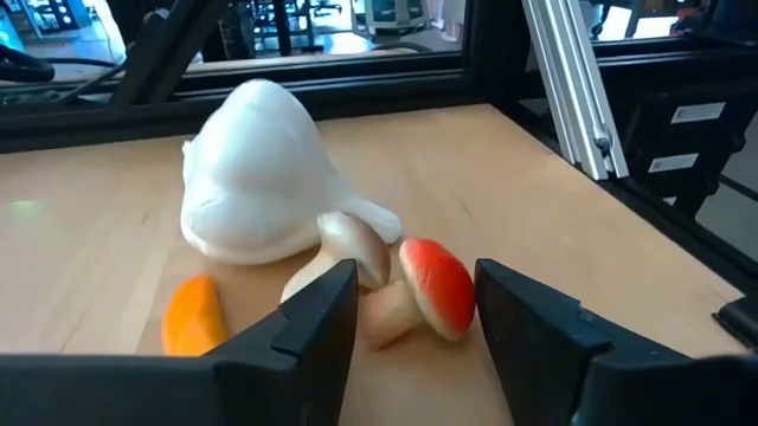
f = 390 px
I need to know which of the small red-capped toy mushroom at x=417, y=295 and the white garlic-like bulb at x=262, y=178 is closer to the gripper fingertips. small red-capped toy mushroom
